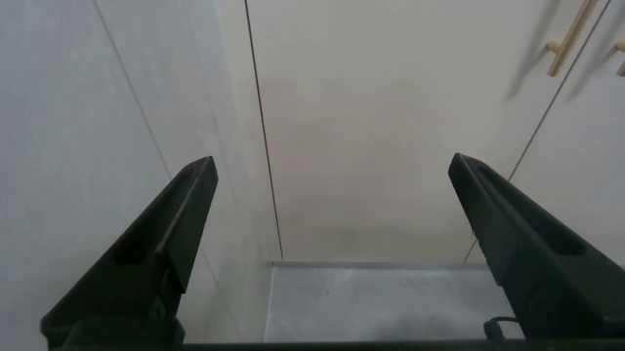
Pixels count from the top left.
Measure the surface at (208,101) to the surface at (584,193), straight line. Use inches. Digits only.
24.2

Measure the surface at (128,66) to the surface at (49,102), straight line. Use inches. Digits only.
2.2

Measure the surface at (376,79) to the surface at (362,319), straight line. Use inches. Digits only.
20.7

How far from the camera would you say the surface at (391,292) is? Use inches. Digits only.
28.7

